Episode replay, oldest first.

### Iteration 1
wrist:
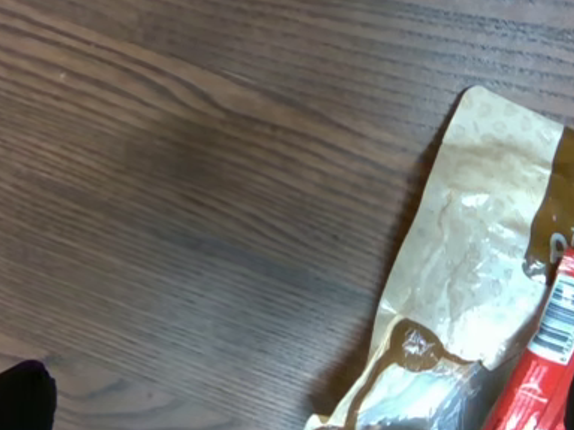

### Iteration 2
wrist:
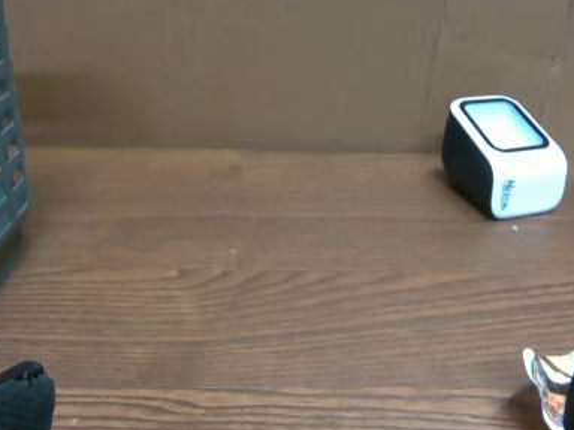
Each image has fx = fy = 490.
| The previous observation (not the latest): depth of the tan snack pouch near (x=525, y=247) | 18.7 centimetres |
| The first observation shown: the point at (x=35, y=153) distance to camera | 22.4 centimetres |
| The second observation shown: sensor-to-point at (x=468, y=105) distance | 51.2 centimetres |
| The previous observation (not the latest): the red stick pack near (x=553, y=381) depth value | 18.0 centimetres |
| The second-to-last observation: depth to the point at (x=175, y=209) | 22.4 centimetres |
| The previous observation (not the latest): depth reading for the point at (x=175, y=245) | 22.8 centimetres |
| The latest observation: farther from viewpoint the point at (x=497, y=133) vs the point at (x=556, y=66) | The point at (x=556, y=66) |
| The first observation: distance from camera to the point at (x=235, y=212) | 22.0 centimetres |
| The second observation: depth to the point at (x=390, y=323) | 35.0 centimetres |
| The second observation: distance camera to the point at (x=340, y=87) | 59.5 centimetres |
